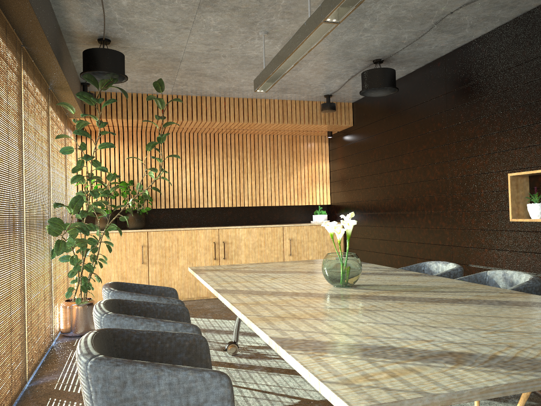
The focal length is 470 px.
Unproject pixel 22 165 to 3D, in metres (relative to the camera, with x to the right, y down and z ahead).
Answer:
(-2.21, -0.33, 4.17)

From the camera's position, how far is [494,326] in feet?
7.03

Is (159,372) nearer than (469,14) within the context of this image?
Yes

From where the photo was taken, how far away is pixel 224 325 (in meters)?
6.29

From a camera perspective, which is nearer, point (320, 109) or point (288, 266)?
point (288, 266)

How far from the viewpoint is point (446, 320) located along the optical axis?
2293mm

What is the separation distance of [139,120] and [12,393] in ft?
16.0

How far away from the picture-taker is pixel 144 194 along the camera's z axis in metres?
6.30

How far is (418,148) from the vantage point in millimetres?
6718

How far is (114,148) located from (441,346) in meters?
7.92

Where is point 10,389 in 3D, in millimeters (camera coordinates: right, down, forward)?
(-2007, 1439, 3621)

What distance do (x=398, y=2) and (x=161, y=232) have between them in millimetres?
5356

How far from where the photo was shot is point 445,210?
6.17 m

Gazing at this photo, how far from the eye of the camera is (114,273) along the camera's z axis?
7906mm

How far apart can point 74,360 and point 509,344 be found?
14.5 ft

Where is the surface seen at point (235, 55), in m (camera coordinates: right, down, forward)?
(-0.44, -1.87, 5.92)

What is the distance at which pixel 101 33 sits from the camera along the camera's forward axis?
201 inches

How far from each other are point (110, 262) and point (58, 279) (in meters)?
1.87

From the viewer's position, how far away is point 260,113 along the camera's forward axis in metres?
8.16

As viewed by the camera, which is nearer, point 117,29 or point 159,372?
point 159,372

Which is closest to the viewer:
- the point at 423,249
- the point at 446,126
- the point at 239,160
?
the point at 446,126

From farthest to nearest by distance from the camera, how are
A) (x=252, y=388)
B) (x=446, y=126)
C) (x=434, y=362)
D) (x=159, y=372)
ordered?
(x=446, y=126), (x=252, y=388), (x=159, y=372), (x=434, y=362)

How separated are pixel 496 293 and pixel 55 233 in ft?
15.3
